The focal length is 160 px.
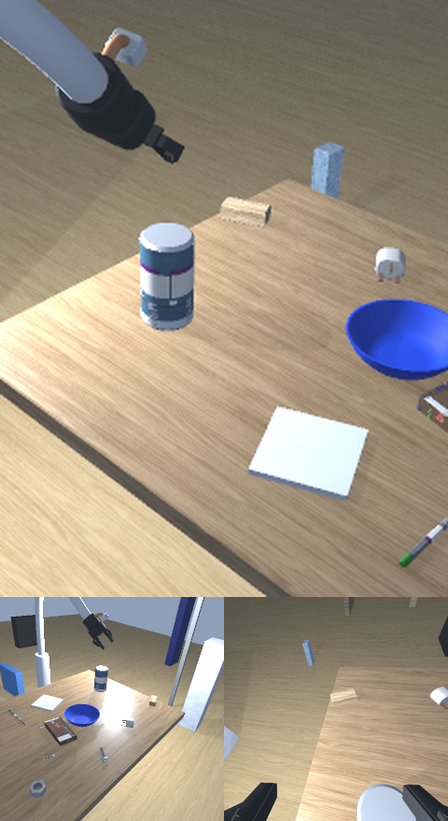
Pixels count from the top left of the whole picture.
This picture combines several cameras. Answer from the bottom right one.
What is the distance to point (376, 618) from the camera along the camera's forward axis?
2207mm

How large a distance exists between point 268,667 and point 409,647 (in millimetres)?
1584

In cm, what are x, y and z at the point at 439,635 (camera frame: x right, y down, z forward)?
(110.1, -78.0, 171.7)

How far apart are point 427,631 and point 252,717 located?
2.119 meters

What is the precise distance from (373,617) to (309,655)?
1.292 m

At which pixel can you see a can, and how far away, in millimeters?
(387, 819), 173 millimeters

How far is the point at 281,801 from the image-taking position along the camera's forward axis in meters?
0.903

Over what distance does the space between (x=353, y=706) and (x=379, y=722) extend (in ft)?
0.273

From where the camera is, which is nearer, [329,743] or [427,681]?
[329,743]

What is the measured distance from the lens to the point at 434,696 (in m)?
0.398

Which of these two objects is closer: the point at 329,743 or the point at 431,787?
the point at 431,787

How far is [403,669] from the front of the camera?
50.2 cm

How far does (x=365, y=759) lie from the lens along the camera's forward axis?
338 mm

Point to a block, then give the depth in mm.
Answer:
(343,697), 422 mm

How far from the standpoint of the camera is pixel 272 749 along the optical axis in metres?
1.115

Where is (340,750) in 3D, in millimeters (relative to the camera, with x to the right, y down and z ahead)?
(11, 95, 356)

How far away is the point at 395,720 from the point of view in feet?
1.280

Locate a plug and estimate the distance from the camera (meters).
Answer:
(443, 696), 0.382 meters

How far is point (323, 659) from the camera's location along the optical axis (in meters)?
1.741
